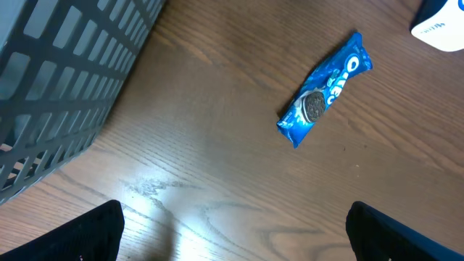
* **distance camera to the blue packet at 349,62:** 13.4 inches
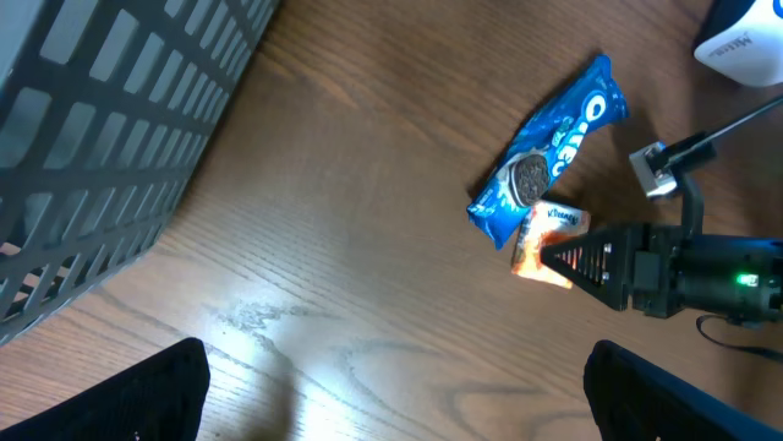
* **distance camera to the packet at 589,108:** 13.3 inches
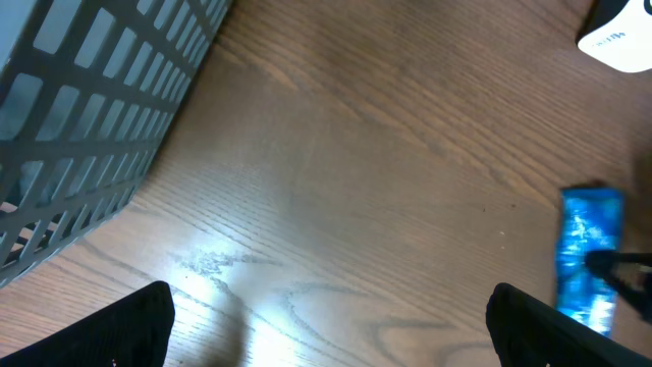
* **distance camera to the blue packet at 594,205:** 15.7 inches
